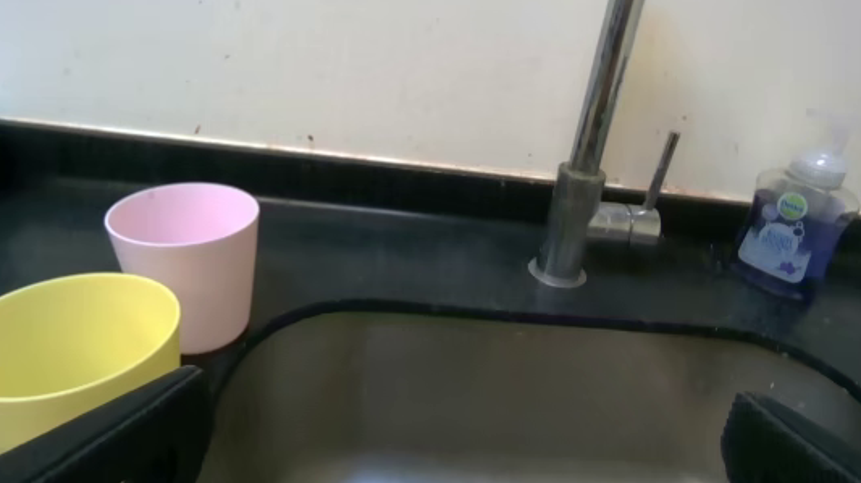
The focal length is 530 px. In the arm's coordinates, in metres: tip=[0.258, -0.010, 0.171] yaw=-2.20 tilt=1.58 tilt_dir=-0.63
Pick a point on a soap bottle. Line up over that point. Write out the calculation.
Soap bottle: pixel (805, 207)
Where the gripper would land: below the image
Gap right in the image ≈ 0.274 m
Gap up in the image ≈ 0.315 m
Image right, in the arm's axes = (cos(yaw), sin(yaw)) = (cos(-2.20), sin(-2.20)) = (-0.589, -0.808)
Image up, in the arm's axes = (-sin(yaw), cos(yaw)) = (0.808, -0.589)
Move = gap right · image right + gap up · image up = 0.274 · (-0.589, -0.808) + 0.315 · (0.808, -0.589) = (0.093, -0.407) m
New position = tip + move = (0.258, -0.010) + (0.093, -0.407) = (0.351, -0.417) m
Distance to move = √(0.093² + (-0.407)²) = 0.417 m
Lined up before moving (within 0.02 m)? 0.417 ≥ 0.02, so no
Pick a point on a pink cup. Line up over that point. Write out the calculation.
Pink cup: pixel (181, 226)
Where the gripper would land: below the image
Gap right in the image ≈ -0.168 m
Gap up in the image ≈ 0.208 m
Image right, in the arm's axes = (cos(yaw), sin(yaw)) = (cos(-2.20), sin(-2.20)) = (-0.589, -0.808)
Image up, in the arm's axes = (-sin(yaw), cos(yaw)) = (0.808, -0.589)
Move = gap right · image right + gap up · image up = -0.168 · (-0.589, -0.808) + 0.208 · (0.808, -0.589) = (0.267, 0.013) m
New position = tip + move = (0.258, -0.010) + (0.267, 0.013) = (0.525, 0.003) m
Distance to move = √(0.267² + 0.013²) = 0.267 m
Lined up before moving (within 0.02 m)? 0.267 ≥ 0.02, so no
